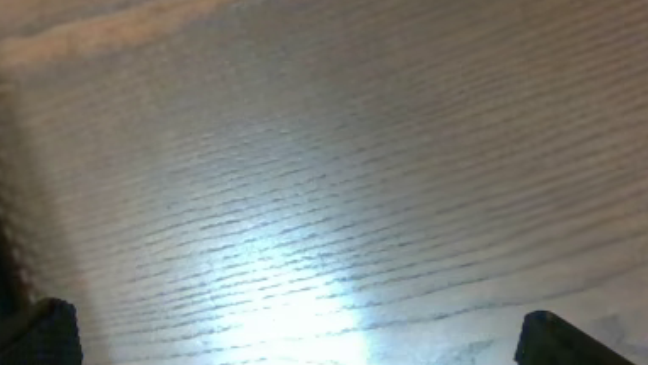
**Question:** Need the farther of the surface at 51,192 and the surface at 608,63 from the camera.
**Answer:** the surface at 51,192

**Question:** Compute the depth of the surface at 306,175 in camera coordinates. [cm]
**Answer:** roughly 25.6 centimeters

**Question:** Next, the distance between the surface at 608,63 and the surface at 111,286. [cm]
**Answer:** roughly 25.4 centimeters

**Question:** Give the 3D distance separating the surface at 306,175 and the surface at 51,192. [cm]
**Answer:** roughly 12.9 centimeters

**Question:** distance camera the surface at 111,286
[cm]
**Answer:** roughly 28.0 centimeters

